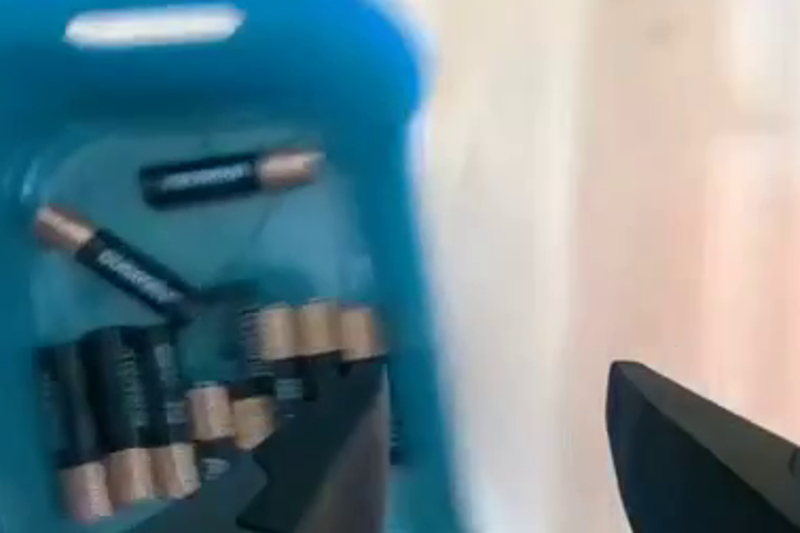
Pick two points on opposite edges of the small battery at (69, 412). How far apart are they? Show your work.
Actual size ≈ 4.4 cm
Endpoints: (56, 347), (93, 521)
Apparent size = √((93 − 56)² + (521 − 347)²) = 178 px
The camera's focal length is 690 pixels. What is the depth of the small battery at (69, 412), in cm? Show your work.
Distance from the camera = focal length × actual size / apparent size = 690 × 4.4 / 178 = 17.1 cm
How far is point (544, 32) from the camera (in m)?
0.216
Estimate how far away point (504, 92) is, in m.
0.211
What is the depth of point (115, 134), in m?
0.179
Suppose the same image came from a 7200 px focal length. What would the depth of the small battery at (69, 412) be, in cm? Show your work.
Distance from the camera = focal length × actual size / apparent size = 7200 × 4.4 / 178 = 178.0 cm
